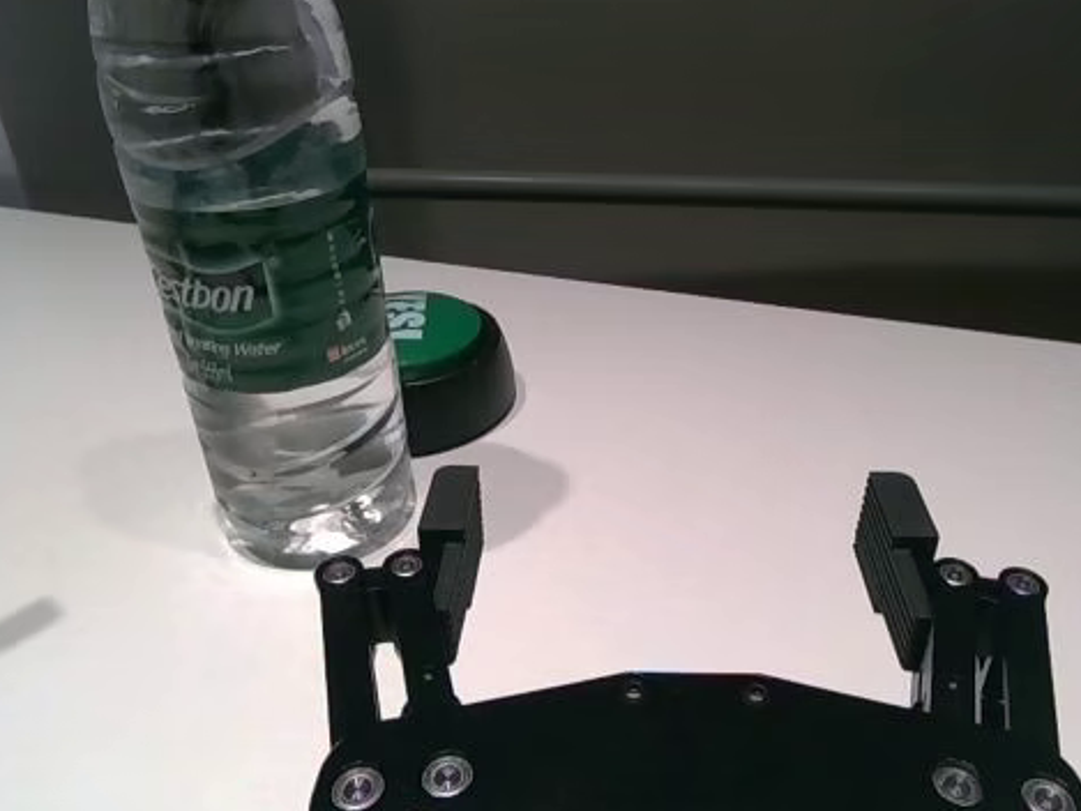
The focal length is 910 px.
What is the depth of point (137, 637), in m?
0.259
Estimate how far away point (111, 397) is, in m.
0.371
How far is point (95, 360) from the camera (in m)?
0.397
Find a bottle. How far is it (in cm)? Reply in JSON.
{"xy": [215, 26], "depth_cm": 20.2}
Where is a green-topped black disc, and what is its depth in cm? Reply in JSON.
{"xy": [455, 362], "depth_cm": 33.9}
